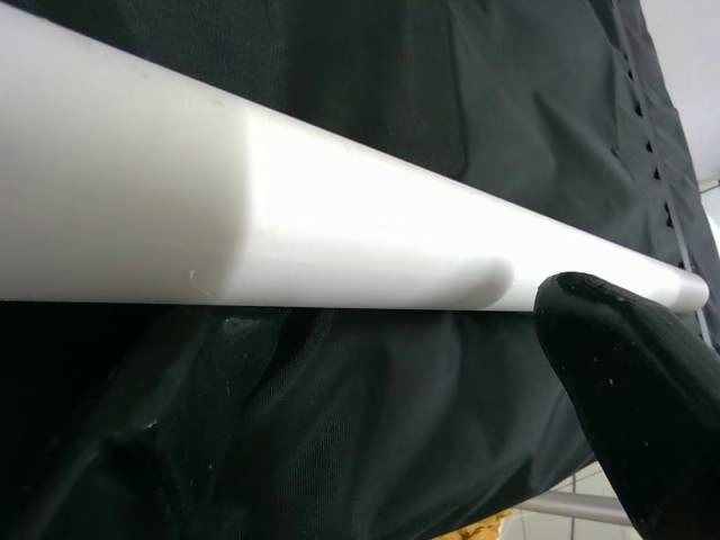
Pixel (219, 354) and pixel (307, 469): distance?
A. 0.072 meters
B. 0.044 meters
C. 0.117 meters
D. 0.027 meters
B. 0.044 meters
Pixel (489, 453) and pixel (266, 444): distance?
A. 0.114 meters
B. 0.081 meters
B. 0.081 meters
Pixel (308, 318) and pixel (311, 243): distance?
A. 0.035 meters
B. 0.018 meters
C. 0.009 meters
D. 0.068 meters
A. 0.035 meters
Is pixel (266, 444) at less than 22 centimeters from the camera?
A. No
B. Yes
B. Yes
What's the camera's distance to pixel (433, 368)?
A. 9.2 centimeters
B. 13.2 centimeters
B. 13.2 centimeters
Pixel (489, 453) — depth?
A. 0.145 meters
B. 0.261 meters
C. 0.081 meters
A. 0.145 meters
